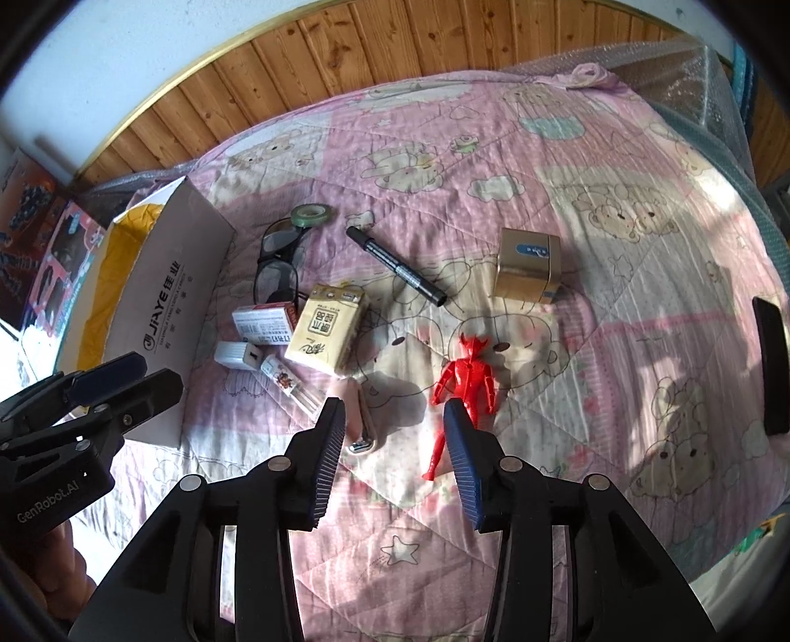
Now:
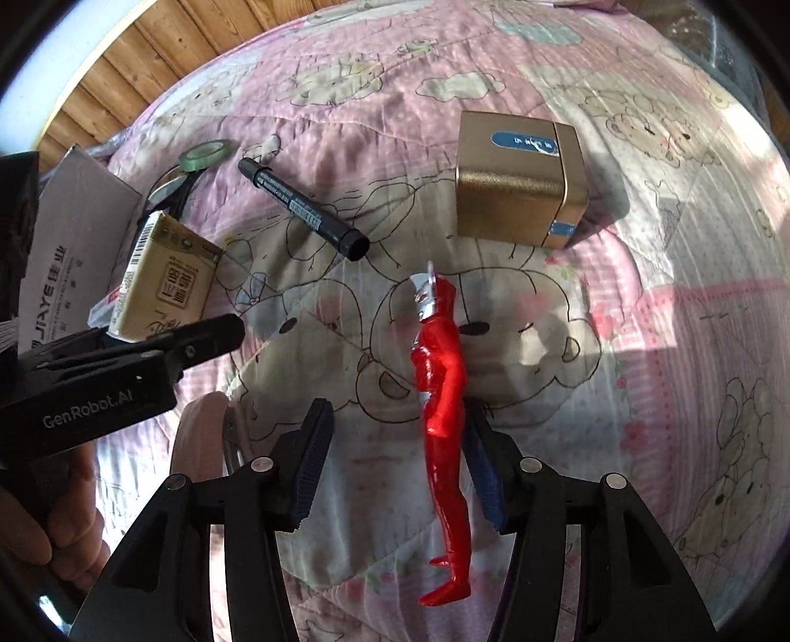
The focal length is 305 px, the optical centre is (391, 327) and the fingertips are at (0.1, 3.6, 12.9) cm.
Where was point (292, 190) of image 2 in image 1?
[396, 259]
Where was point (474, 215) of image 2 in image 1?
[504, 286]
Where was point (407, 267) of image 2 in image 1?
[467, 313]
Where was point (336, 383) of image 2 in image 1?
[427, 374]
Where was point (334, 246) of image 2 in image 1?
[426, 297]
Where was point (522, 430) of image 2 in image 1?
[527, 398]
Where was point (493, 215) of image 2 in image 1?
[513, 287]
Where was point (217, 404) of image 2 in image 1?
[353, 385]
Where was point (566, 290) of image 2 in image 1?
[550, 326]
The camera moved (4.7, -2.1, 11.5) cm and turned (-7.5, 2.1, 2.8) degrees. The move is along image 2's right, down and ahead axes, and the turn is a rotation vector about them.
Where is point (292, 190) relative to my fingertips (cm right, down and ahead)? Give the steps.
In image 1: (396, 259)
Lens distortion: too large to triangulate
Depth: about 15.4 cm
Right of the camera: about -5.6 cm
Down from the camera: about -7.8 cm
Offset = (right, down, depth) - fingertips = (-5.6, -7.8, 15.4) - (0.1, 3.6, 12.9) = (-5.7, -11.4, 2.5) cm
Between the fingers? no
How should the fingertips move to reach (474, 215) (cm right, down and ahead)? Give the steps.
In image 1: (504, 286)
Lens distortion: too large to triangulate
Depth: about 11.9 cm
Right of the camera: about 3.5 cm
Down from the camera: about -4.7 cm
Offset = (right, down, depth) - fingertips = (3.5, -4.7, 11.9) - (0.1, 3.6, 12.9) = (3.4, -8.3, -1.0) cm
Between the fingers? no
